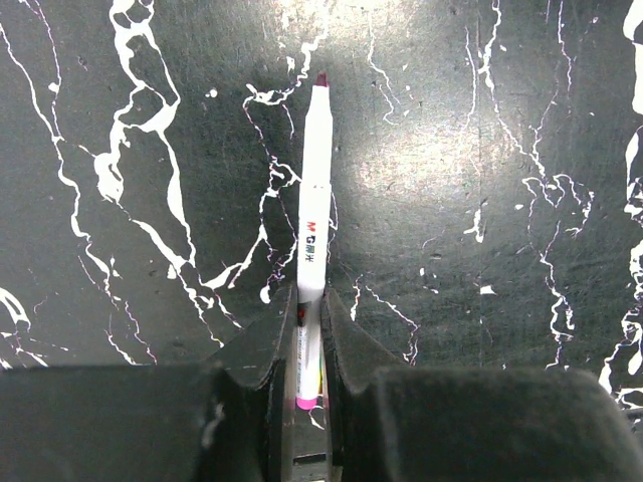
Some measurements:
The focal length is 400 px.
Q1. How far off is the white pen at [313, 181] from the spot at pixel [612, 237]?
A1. 148 millimetres.

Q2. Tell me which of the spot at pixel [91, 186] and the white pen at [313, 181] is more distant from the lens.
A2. The spot at pixel [91, 186].

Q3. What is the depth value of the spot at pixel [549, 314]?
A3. 194 millimetres.

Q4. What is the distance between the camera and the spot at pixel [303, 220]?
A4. 127 millimetres.

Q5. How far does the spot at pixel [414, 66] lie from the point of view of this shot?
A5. 147 millimetres.

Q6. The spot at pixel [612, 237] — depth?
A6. 177 millimetres.

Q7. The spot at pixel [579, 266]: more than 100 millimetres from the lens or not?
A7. Yes.

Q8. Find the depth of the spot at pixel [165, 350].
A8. 202 millimetres.

